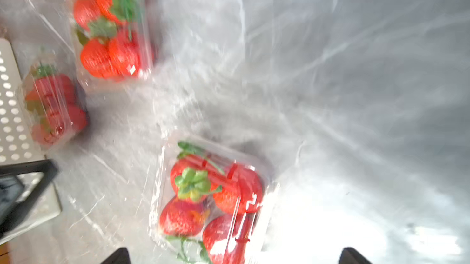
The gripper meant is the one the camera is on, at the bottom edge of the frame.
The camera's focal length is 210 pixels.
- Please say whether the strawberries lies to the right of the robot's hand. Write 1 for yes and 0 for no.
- 0
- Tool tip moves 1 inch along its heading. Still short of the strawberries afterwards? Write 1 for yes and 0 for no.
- 1
